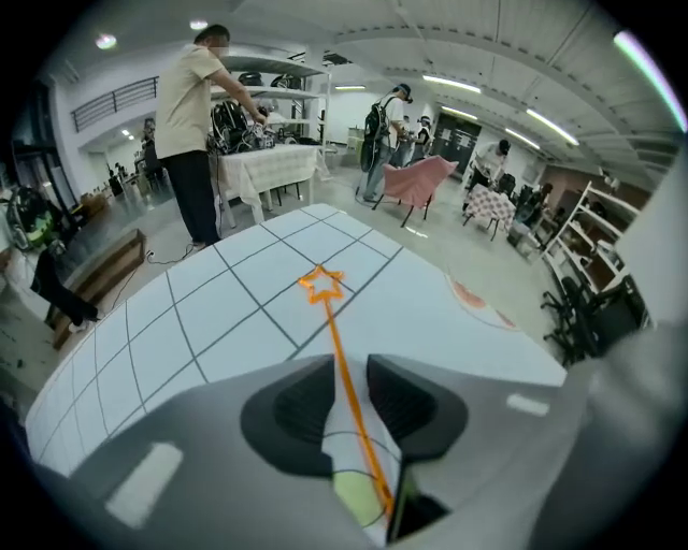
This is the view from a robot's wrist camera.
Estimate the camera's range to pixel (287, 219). 23.4 centimetres
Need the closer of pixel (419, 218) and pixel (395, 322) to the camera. pixel (395, 322)
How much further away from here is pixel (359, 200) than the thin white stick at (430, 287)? There isn't a thin white stick in this view.
